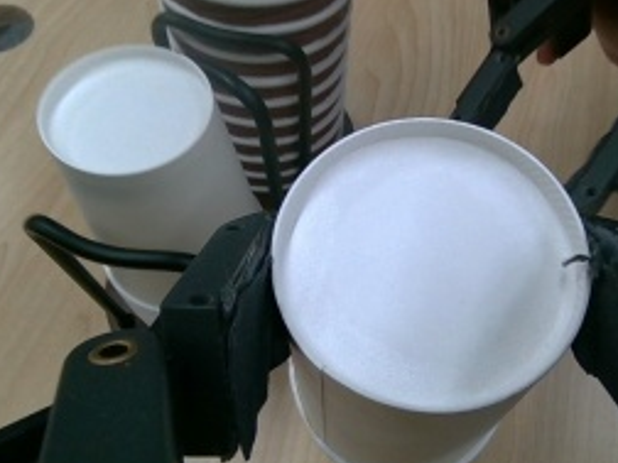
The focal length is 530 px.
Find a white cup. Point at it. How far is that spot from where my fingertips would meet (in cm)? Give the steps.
Where the fingertips would meet: at (418, 275), depth ≈ 11.2 cm
White cup: at (131, 121), depth ≈ 16.6 cm
Ahead = object depth − fingertip depth = 16.6 − 11.2 = 5.4 cm
Right of the fingertips ≈ -8.5 cm
Down from the fingertips ≈ -4.5 cm
Straight-line distance = √(ahead² + right² + down²) = √(5.4² + (-8.5)² + (-4.5)²) = 11.0 cm
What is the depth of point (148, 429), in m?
0.055
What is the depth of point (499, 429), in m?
0.270
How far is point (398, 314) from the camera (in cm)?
8.2
